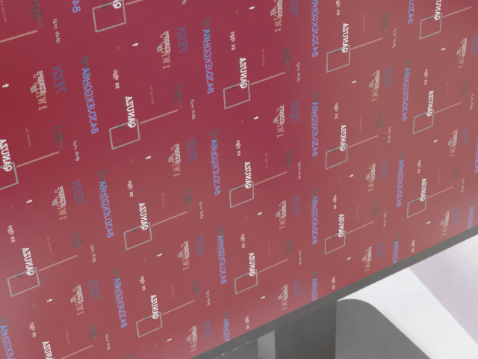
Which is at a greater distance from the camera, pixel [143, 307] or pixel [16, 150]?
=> Pixel [143, 307].
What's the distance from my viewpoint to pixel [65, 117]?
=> 0.535 m.
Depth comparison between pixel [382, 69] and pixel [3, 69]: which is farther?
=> Pixel [382, 69].
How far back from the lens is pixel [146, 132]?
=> 0.569 m.
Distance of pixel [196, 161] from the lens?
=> 0.600 m.
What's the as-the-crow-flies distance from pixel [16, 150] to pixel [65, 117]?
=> 0.031 m.
